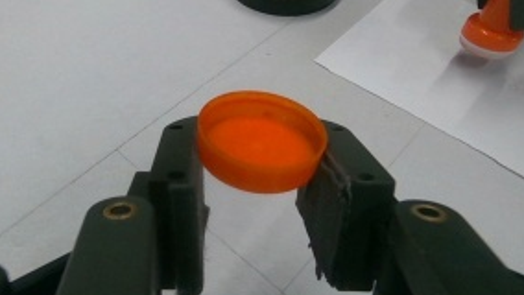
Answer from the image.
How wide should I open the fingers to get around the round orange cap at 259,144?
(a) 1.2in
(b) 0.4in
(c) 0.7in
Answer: (a) 1.2in
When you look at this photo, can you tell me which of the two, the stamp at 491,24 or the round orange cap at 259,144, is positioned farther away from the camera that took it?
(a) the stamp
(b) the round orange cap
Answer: (a) the stamp
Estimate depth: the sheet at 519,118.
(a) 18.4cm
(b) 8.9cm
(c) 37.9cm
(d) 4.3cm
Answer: (a) 18.4cm
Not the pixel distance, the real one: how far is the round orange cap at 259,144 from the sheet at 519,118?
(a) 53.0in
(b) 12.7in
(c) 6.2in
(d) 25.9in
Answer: (c) 6.2in
